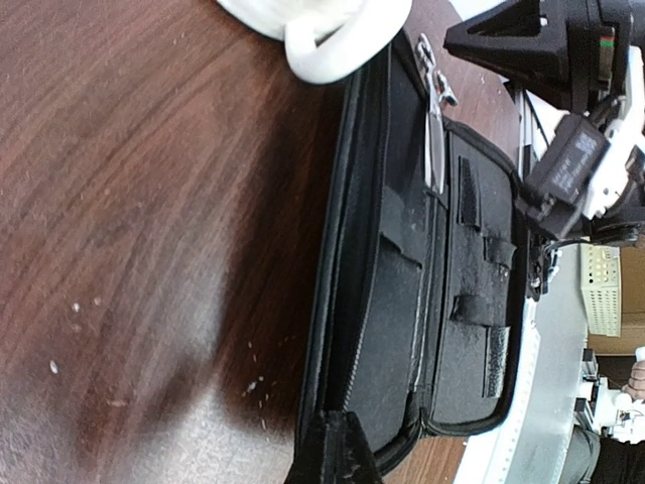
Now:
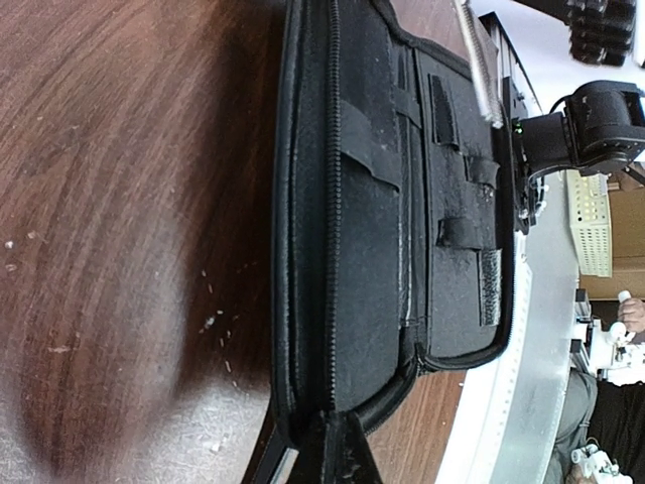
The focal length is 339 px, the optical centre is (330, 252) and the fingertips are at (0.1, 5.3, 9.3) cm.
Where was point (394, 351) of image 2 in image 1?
[400, 413]
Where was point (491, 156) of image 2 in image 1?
[509, 238]
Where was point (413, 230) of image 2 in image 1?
[430, 304]
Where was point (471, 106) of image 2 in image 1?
[495, 189]
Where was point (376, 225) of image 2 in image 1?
[399, 297]
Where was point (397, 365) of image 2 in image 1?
[401, 426]
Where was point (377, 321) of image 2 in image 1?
[389, 383]
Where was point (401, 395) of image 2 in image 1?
[404, 452]
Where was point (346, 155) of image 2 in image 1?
[382, 235]
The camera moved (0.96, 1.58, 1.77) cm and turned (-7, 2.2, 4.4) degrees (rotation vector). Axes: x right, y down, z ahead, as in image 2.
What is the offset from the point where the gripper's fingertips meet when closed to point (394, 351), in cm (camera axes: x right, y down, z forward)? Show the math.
In image 1: (400, 413)
Lens distortion: too large to triangulate
Depth by eye: about 15.9 cm
Right of the camera: about 3.1 cm
Down from the camera: about 4.8 cm
From the fingertips = (right, down, depth) - fingertips = (3.1, 4.8, 15.9) - (0.1, 5.3, 9.3) = (3.0, -0.5, 6.6) cm
Between the fingers? no
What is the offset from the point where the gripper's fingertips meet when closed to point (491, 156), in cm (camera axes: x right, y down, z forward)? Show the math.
In image 1: (509, 238)
Lens distortion: too large to triangulate
Depth by eye: about 24.2 cm
Right of the camera: about 12.7 cm
Down from the camera: about -7.6 cm
From the fingertips = (right, down, depth) - fingertips = (12.7, -7.6, 24.2) - (0.1, 5.3, 9.3) = (12.6, -12.9, 14.9) cm
Between the fingers? no
